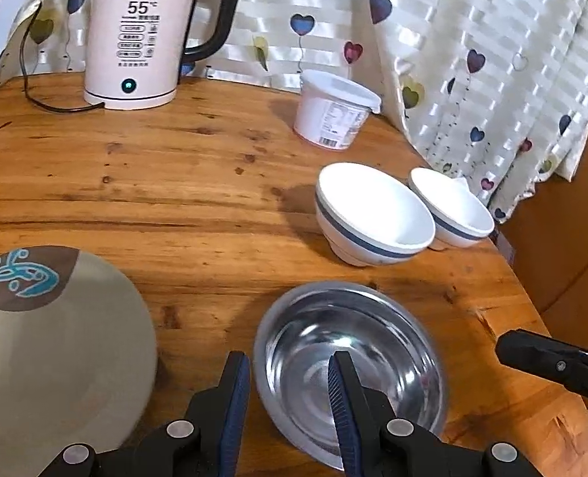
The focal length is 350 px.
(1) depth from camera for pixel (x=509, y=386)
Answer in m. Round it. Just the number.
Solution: 0.26
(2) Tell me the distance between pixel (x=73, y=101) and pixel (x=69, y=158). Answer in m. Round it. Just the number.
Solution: 0.17
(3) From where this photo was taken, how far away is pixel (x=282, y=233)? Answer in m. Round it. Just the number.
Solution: 0.32
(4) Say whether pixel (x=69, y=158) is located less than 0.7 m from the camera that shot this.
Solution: yes
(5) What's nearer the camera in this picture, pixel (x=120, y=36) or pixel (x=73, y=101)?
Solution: pixel (x=120, y=36)
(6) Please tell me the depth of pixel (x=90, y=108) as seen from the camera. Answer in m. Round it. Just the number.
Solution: 0.39
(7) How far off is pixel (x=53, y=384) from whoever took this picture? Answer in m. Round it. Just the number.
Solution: 0.15
